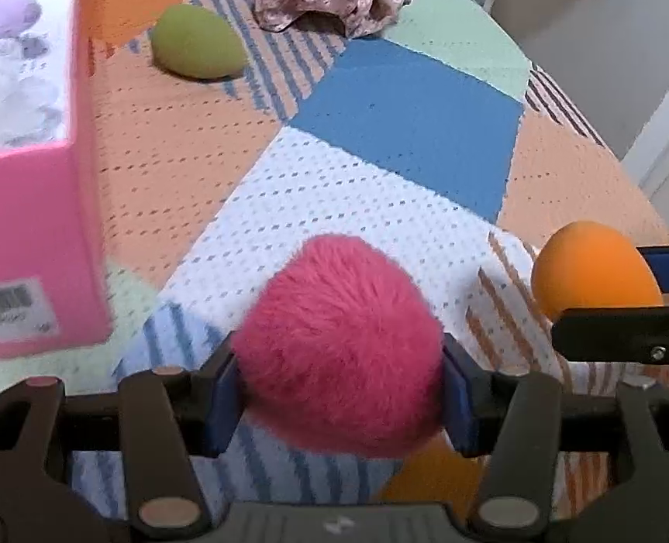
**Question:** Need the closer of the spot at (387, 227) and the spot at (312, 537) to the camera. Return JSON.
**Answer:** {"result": "spot at (312, 537)"}

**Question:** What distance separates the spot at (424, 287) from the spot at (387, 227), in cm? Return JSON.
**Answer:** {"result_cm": 3.6}

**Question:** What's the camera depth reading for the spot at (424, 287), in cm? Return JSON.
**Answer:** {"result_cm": 26.1}

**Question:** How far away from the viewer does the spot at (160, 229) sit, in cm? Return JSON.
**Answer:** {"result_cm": 25.1}

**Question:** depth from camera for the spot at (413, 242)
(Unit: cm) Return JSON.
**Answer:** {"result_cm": 27.5}

